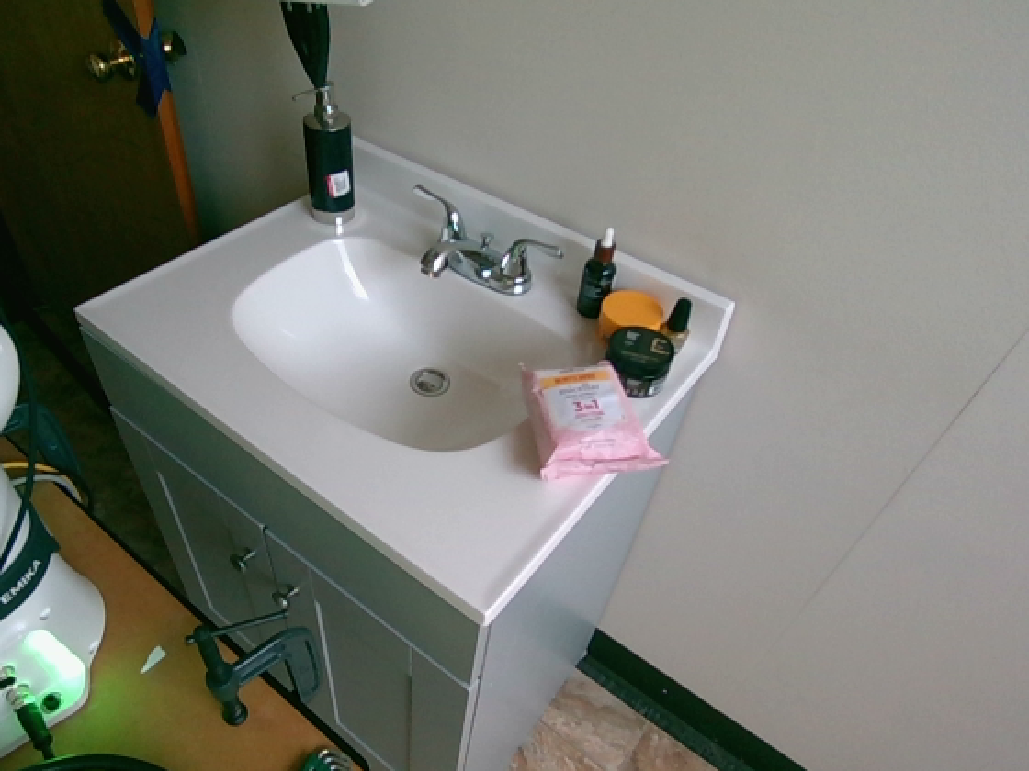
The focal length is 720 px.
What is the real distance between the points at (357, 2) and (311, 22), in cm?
7.5
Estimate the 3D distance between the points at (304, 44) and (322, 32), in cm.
2.6
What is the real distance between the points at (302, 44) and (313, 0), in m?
0.058
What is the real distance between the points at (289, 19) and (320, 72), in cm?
6.5
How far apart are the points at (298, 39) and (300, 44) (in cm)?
0.6
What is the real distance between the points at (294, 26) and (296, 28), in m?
0.003
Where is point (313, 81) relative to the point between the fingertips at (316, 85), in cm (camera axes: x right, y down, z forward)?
-0.2, 0.2, -1.4
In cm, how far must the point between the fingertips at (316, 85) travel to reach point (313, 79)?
1.6
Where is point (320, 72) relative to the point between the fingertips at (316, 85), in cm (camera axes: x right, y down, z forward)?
0.7, -0.8, -1.7
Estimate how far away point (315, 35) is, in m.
0.832
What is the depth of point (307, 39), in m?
0.840
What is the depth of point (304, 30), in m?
0.834
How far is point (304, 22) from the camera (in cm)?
82.8
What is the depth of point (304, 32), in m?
0.836
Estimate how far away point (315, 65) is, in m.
0.858
